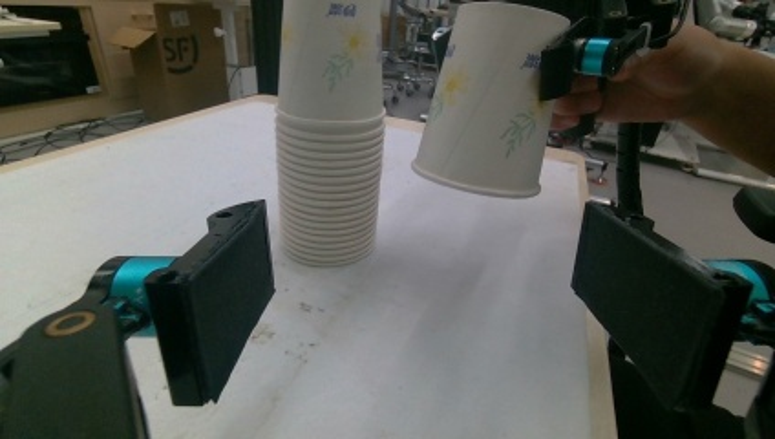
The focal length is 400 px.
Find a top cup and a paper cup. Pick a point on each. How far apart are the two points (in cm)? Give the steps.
Top cup: pixel (331, 30), depth: about 21.3 cm
Paper cup: pixel (483, 143), depth: about 18.2 cm
Gap across the image: about 10.0 cm
Depth gap = 21.3 - 18.2 = 3.1 cm
Total distance = sqrt(gap across the image^2 + depth gap^2) = sqrt(10.0^2 + 3.1^2) = 10.5 cm
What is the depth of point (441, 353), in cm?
22.0
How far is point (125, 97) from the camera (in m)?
2.463
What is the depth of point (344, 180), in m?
0.251
